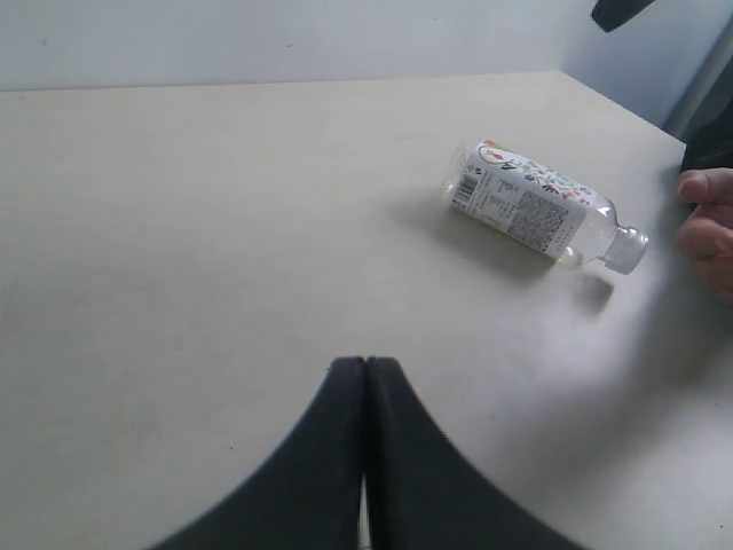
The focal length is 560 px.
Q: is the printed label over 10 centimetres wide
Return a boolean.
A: False
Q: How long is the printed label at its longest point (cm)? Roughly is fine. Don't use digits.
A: Eleven centimetres.
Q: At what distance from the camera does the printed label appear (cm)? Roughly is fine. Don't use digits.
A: Forty-eight centimetres.
